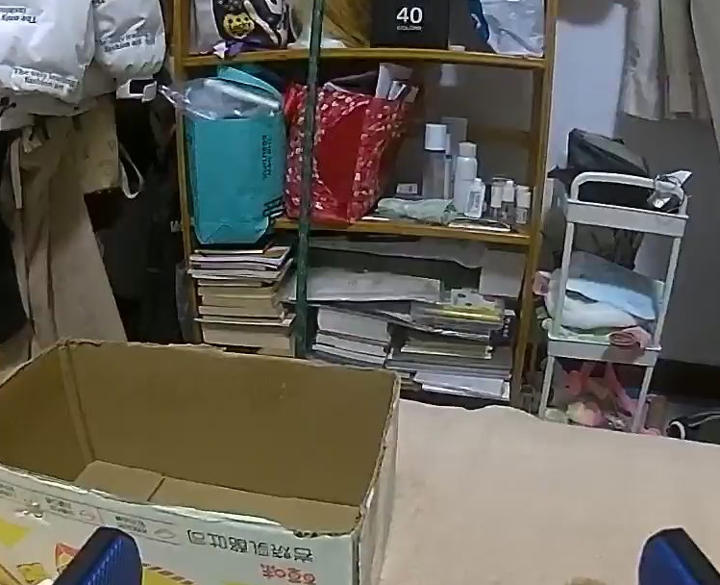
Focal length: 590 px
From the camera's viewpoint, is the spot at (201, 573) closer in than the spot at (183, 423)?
yes
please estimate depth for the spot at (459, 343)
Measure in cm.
118.2
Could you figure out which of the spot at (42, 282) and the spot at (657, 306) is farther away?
spot at (42, 282)
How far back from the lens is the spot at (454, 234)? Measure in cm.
108.2
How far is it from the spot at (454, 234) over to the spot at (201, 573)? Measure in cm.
90.4
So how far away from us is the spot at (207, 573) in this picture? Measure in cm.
24.5
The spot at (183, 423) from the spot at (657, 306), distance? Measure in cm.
86.2
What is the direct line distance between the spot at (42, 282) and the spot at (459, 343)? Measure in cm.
86.8
